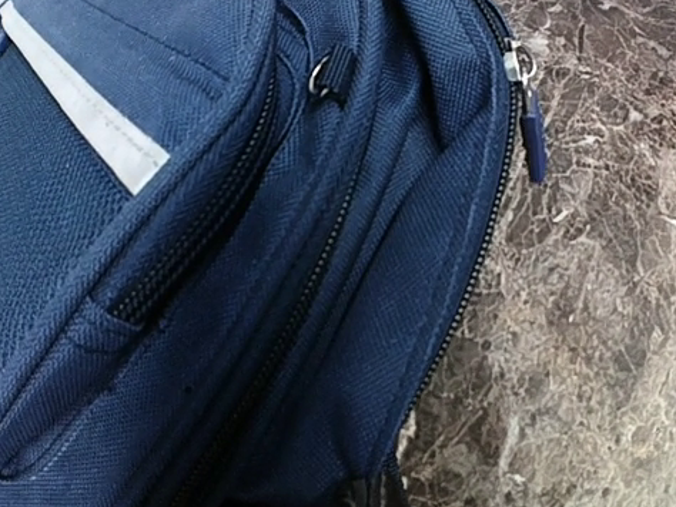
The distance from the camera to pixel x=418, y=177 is 101 mm.
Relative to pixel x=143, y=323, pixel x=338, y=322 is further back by 21 mm.
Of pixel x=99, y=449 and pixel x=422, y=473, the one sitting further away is pixel x=422, y=473.
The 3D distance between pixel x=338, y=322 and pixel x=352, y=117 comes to 41 mm.
